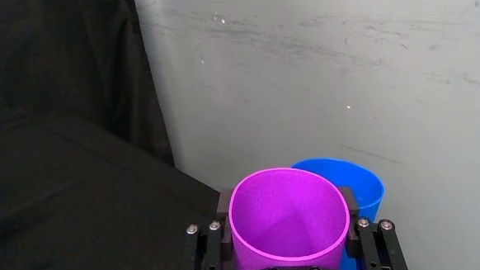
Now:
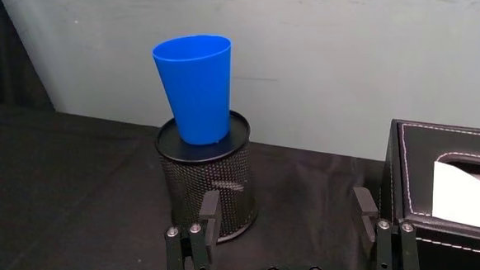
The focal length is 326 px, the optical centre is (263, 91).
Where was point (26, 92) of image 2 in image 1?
[151, 119]
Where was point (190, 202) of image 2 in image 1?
out of view
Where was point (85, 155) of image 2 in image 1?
[181, 231]
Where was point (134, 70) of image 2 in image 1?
[246, 116]
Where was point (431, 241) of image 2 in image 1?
out of view
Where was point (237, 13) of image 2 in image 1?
[364, 81]
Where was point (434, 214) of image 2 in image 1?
out of view
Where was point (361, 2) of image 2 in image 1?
out of view
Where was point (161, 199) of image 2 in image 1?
out of view
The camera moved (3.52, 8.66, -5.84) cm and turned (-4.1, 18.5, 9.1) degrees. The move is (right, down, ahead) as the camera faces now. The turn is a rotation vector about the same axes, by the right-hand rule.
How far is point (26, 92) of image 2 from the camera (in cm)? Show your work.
Match in image 1: (151, 119)
Lens distortion: small
Without the rotation = (151, 119) rotated by (4.1, -18.5, -9.1) degrees = (20, 128)
Parallax in y = 128 - 92 = 36 px
Pixels from centre = 128 - 91 = 37 px
Depth = (focal length * move down - pixels from centre * move ahead) / parallax = (326 * 8.66 - 37 * (-5.84)) / 36 = (2823.16 - (-216.08)) / 36 = 3039.24 / 36 = 84.4 cm
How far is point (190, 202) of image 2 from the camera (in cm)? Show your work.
Match in image 1: out of view, so can't triangulate
Depth ≈ 27.8 cm
